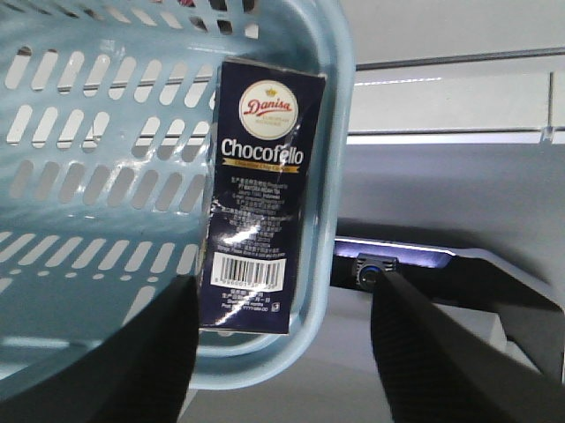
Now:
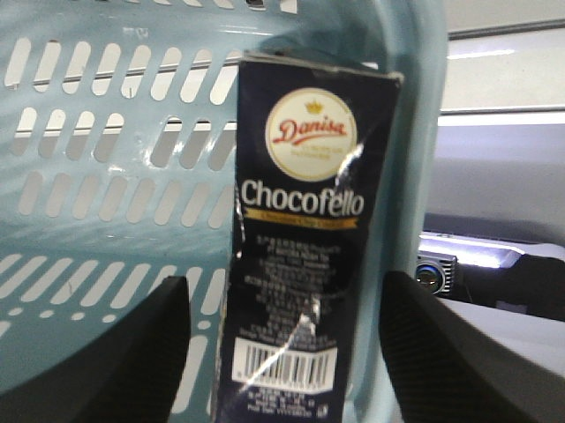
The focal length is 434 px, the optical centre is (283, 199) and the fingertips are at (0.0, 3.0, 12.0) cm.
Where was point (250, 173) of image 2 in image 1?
[227, 134]
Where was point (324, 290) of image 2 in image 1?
[276, 214]
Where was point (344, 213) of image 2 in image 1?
[290, 162]
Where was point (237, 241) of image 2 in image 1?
[217, 182]
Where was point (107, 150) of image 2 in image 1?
[93, 143]
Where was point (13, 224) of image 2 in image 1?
[4, 206]
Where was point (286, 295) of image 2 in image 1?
[250, 219]
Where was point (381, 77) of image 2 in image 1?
[313, 76]
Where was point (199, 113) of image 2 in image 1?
[175, 114]
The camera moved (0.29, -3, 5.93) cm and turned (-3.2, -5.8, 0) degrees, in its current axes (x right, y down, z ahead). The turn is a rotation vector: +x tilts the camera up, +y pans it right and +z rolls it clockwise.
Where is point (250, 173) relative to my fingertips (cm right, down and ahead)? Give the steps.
In image 1: (227, 134)
Lens distortion: small
Corrected for the turn = (227, 134) rotated by (3.2, 5.8, 0) degrees = (271, 110)
Parallax in y = 110 - 173 = -63 px
Pixels from centre = 110 - 199 = -89 px
Depth = (focal length * move down - pixels from centre * move ahead) / parallax = (434 * (-3) - (-89) * 5.93) / (-63) = (-1302 - (-527.77)) / (-63) = -774.23 / (-63) = 12.3 cm
Right of the camera = (x - centre x) * depth / focal length = (250 - 283) * 12.3 / 434 = -0.9 cm
Down from the camera = (y - centre y) * depth / focal length = (173 - 199) * 12.3 / 434 = -0.7 cm
Offset = (right, down, depth) - fingertips = (-0.9, -0.7, 12.3) - (0.0, 3.0, 12.0) = (-0.9, -3.7, 0.3) cm
Would the fingertips close on that exact spot? no
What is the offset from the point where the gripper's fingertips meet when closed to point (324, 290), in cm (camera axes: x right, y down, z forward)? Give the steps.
In image 1: (276, 214)
Lens distortion: small
Corrected for the turn = (276, 214) rotated by (3.2, 5.8, 0) degrees = (320, 190)
Parallax in y = 190 - 290 = -100 px
Pixels from centre = 190 - 199 = -9 px
Depth = (focal length * move down - pixels from centre * move ahead) / parallax = (434 * (-3) - (-9) * 5.93) / (-100) = (-1302 - (-53.37)) / (-100) = -1248.63 / (-100) = 12.5 cm
Right of the camera = (x - centre x) * depth / focal length = (324 - 283) * 12.5 / 434 = 1.2 cm
Down from the camera = (y - centre y) * depth / focal length = (290 - 199) * 12.5 / 434 = 2.6 cm
Offset = (right, down, depth) - fingertips = (1.2, 2.6, 12.5) - (0.0, 3.0, 12.0) = (1.2, -0.4, 0.5) cm
Would the fingertips close on that exact spot? maybe
